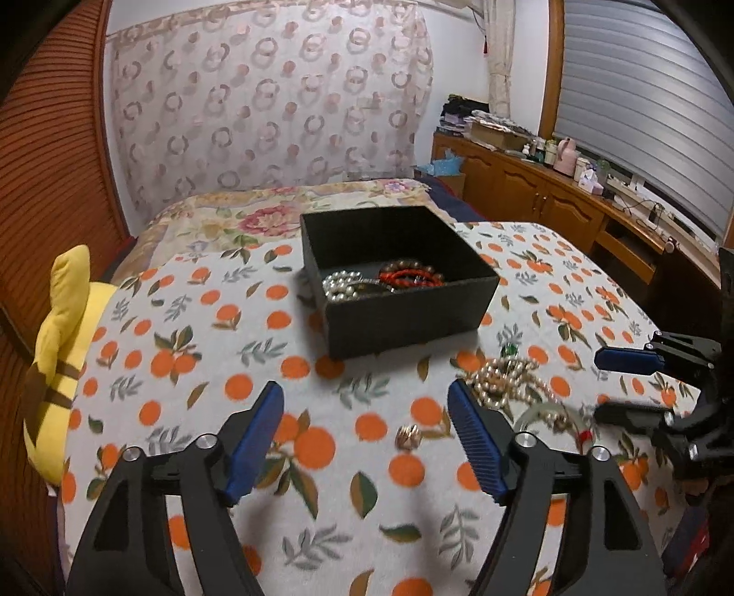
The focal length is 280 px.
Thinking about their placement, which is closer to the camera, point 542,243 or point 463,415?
point 463,415

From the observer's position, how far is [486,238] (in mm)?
360

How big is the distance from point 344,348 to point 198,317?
0.457 ft

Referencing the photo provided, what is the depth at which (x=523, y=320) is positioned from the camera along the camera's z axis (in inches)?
9.48

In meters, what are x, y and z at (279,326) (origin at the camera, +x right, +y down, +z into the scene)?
(-0.069, 0.012, 0.218)

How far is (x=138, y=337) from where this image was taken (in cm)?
19.4

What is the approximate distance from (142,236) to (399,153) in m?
1.847

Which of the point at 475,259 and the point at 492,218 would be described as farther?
the point at 492,218

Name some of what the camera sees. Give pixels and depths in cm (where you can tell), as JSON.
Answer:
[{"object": "orange-print cloth", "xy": [192, 366], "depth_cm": 18.1}, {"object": "small ring", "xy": [408, 435]}, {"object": "red bracelet", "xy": [410, 277]}]

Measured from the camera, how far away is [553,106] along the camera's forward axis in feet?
4.009

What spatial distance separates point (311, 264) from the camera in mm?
209

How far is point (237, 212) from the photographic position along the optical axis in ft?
3.482

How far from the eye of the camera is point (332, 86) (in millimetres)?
1469

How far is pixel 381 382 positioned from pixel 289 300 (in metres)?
0.111

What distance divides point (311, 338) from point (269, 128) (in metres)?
1.933

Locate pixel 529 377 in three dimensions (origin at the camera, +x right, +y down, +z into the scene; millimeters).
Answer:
(127, 51, 190)

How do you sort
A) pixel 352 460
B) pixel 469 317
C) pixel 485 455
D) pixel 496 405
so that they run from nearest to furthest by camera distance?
pixel 485 455 < pixel 352 460 < pixel 496 405 < pixel 469 317

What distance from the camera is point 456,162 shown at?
5.624 ft
